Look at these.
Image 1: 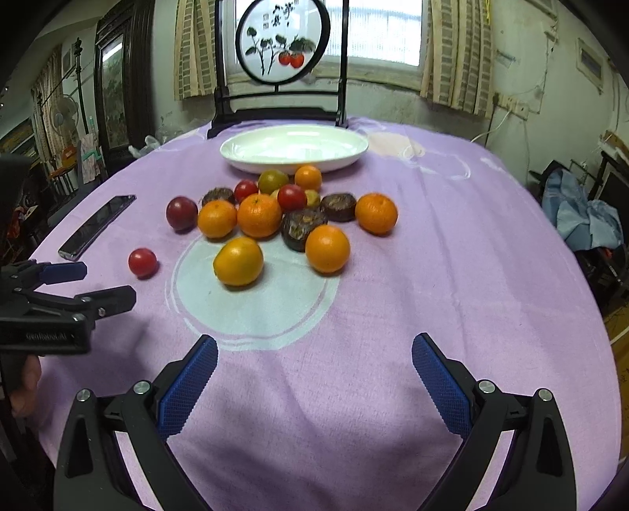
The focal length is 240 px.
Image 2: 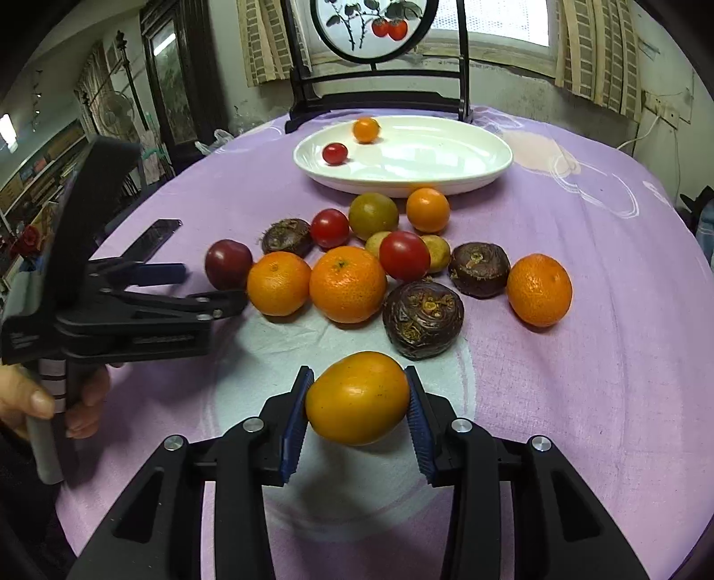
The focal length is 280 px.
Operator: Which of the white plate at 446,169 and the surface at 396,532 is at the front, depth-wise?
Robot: The surface at 396,532.
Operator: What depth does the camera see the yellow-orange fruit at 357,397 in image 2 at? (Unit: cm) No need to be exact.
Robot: Approximately 9 cm.
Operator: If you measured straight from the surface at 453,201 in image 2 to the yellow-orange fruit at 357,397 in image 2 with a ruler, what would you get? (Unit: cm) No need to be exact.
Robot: Approximately 21 cm.
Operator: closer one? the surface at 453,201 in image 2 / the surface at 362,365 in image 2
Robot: The surface at 362,365 in image 2.
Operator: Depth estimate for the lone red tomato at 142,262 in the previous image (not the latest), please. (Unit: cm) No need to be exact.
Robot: Approximately 18 cm.
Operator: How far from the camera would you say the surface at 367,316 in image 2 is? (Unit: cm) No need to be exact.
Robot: Approximately 16 cm.
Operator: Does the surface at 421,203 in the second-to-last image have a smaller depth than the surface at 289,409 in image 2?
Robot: No.
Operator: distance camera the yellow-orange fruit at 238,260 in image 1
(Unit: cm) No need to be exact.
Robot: Approximately 17 cm.
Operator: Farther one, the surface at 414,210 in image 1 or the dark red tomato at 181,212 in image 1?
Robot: The surface at 414,210 in image 1.
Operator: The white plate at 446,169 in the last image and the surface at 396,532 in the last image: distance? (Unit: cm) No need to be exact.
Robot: Approximately 32 cm.
